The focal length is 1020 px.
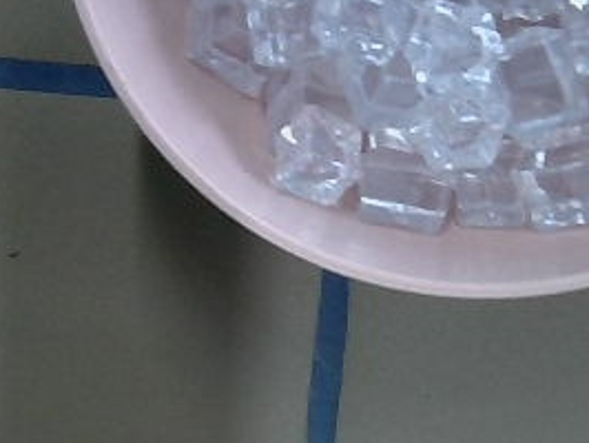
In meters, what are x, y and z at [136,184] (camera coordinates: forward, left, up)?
(0.343, 0.053, 0.012)

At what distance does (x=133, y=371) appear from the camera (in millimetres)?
346

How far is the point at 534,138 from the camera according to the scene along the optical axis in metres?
0.27

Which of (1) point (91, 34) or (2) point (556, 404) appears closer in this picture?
(1) point (91, 34)

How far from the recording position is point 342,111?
0.28 metres

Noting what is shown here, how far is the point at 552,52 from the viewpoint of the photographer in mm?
270

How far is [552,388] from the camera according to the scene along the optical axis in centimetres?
33.2

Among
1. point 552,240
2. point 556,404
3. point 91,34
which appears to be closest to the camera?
point 91,34

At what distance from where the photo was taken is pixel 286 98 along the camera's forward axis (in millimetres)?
282

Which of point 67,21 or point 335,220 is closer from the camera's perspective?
point 335,220

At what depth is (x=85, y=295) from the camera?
0.35m

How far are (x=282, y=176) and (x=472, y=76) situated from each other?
0.182ft

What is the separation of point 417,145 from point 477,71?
0.02 meters

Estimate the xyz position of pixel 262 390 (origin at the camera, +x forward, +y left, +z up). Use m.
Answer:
(0.342, 0.011, -0.057)

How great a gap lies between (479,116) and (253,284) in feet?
0.34

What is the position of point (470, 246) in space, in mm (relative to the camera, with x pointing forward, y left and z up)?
(268, -46, -7)

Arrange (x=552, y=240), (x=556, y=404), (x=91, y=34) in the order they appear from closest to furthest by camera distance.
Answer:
1. (x=91, y=34)
2. (x=552, y=240)
3. (x=556, y=404)

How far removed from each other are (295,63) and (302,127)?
17mm

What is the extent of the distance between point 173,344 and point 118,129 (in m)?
0.07

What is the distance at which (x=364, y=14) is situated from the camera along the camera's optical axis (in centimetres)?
27.3

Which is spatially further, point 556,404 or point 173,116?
point 556,404

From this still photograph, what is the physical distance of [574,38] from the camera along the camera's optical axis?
26.9cm

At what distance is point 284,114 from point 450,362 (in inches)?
4.22
